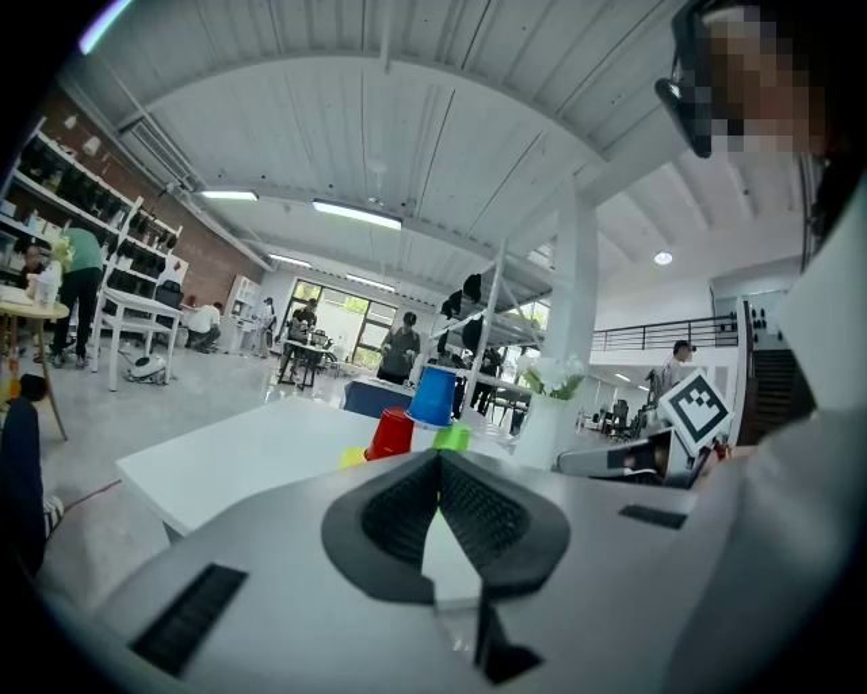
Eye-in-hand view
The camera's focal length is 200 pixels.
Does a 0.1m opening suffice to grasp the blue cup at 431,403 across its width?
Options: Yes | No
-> Yes
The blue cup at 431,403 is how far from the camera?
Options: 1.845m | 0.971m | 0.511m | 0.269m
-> 0.269m
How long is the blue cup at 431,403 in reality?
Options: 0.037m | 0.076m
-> 0.076m
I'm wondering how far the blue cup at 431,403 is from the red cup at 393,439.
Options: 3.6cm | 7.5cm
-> 7.5cm
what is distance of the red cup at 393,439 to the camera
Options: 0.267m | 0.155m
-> 0.267m
